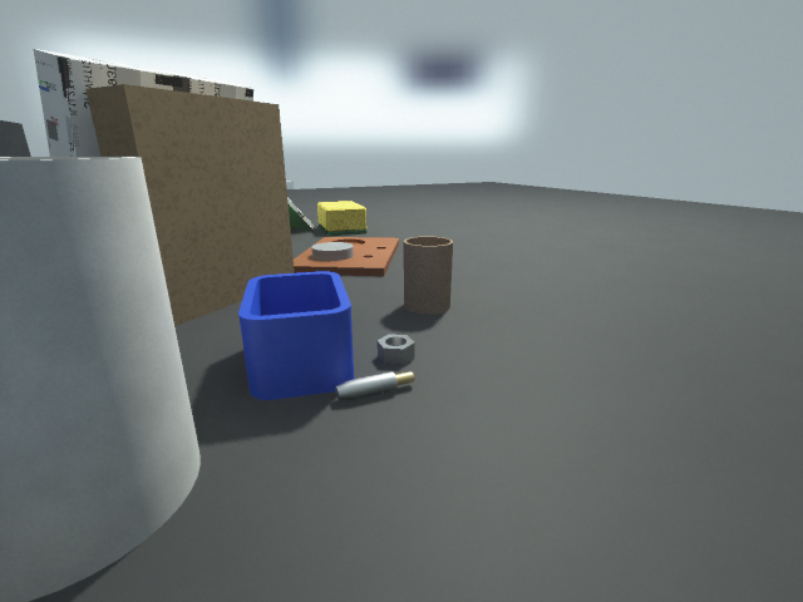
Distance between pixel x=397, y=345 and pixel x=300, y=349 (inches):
2.7
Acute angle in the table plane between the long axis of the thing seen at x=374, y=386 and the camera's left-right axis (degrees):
23
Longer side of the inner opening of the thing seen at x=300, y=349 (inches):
2.6
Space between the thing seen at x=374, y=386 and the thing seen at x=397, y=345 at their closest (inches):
0.8
